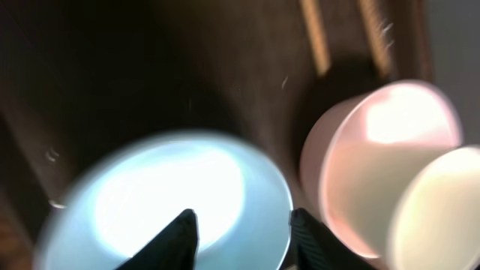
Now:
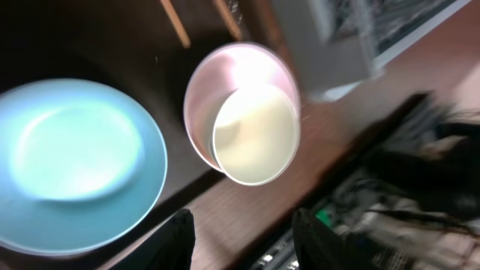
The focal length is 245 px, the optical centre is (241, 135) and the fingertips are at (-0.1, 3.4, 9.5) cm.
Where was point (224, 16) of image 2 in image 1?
[371, 40]
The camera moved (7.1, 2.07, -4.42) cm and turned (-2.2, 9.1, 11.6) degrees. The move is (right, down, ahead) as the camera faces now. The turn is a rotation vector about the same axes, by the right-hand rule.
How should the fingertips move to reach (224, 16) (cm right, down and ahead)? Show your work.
Match in image 1: (371, 40)
Lens distortion: small
With the camera's turn undone = (371, 40) rotated by (2.2, -9.1, -11.6) degrees = (306, 16)
Shift in x = 306 - 224 = 82 px
Pixels from centre = 306 - 241 = 65 px
Depth = (focal length * move right - pixels from centre * move ahead) / shift = (245 * 7.1 - 65 * (-4.42)) / 82 = (1739.5 - (-287.3)) / 82 = 2026.8 / 82 = 24.7 cm
Right of the camera = (x - centre x) * depth / focal length = (224 - 241) * 24.7 / 245 = -1.7 cm
Down from the camera = (y - centre y) * depth / focal length = (16 - 135) * 24.7 / 245 = -12.0 cm
From the fingertips = (right, down, depth) - fingertips = (-1.7, -12.0, 24.7) - (-0.1, 3.4, 9.5) = (-1.6, -15.4, 15.2) cm
Would closing now pinch that exact spot? no
